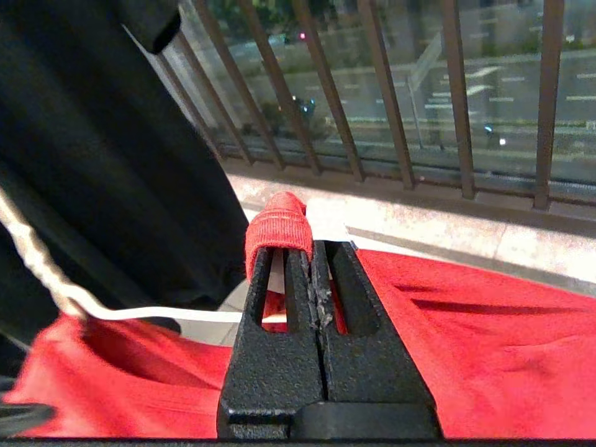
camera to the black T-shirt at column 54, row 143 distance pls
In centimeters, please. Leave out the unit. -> 43.0
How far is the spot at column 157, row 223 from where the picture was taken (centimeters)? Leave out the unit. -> 53.8
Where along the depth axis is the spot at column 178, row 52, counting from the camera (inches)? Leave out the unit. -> 42.2
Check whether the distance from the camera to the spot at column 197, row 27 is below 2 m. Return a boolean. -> True
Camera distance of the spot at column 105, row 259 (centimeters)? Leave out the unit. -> 52.2
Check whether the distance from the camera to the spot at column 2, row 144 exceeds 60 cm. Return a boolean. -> False
